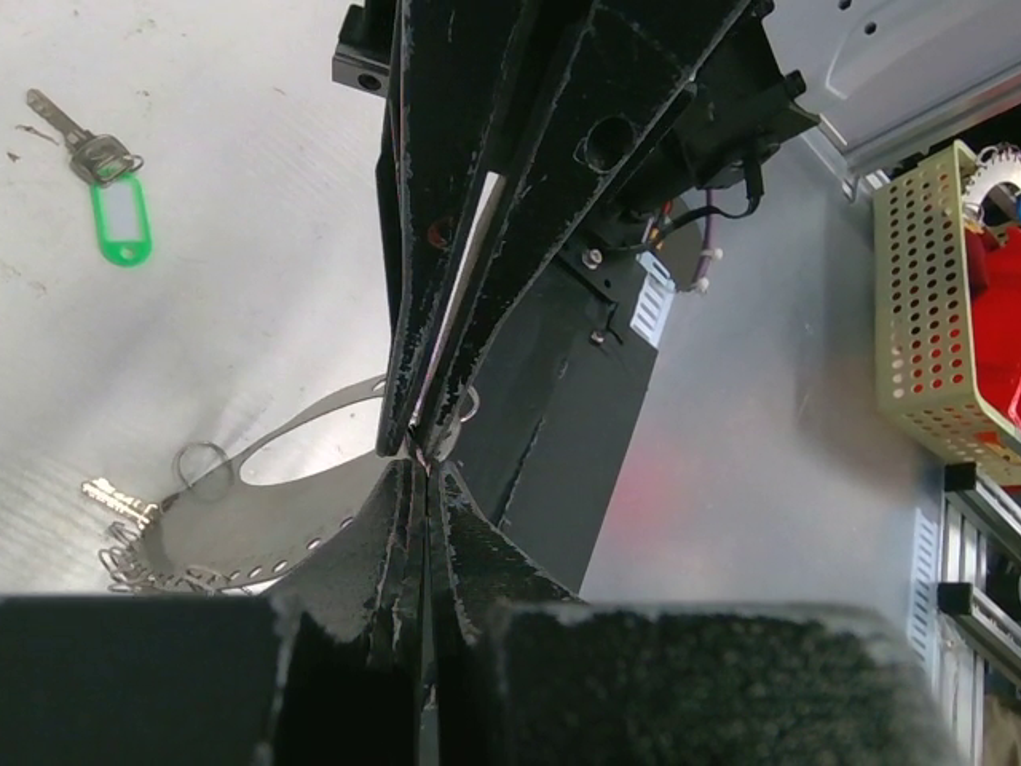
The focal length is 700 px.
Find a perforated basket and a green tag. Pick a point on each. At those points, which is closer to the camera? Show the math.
Perforated basket: at (930, 402), depth ≈ 58.1 cm
Green tag: at (118, 200), depth ≈ 31.6 cm
Compare the depths: 31.6 < 58.1
Closer: green tag
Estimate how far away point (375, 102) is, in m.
0.407
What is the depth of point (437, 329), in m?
0.138
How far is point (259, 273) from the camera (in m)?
0.343
